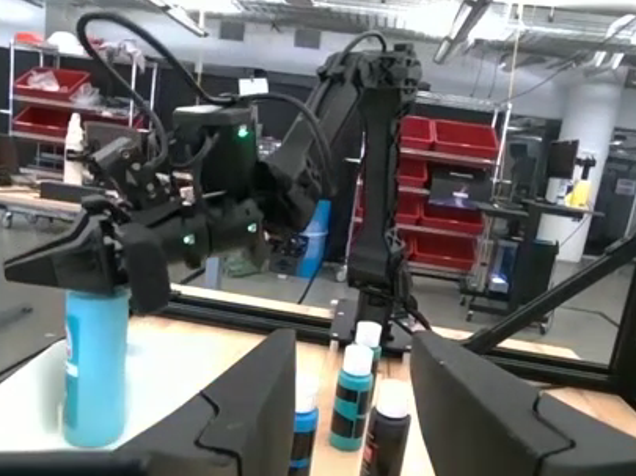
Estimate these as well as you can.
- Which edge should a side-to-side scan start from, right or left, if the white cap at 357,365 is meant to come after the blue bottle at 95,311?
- Left
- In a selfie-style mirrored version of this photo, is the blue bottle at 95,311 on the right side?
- Yes
